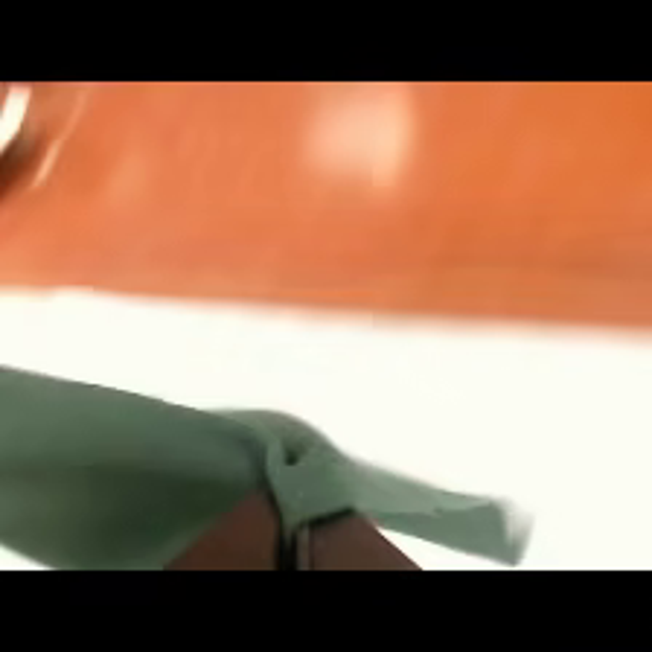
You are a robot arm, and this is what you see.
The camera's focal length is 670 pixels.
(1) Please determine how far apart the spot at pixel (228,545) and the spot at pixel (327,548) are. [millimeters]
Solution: 21 millimeters
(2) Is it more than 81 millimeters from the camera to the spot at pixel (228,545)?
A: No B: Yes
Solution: B
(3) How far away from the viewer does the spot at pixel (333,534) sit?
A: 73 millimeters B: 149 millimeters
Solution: B
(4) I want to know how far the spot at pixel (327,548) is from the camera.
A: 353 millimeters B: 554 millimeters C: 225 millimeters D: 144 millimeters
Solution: D
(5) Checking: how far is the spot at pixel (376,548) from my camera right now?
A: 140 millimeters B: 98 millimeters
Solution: A
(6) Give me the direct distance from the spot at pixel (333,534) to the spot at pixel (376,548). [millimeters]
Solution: 12 millimeters
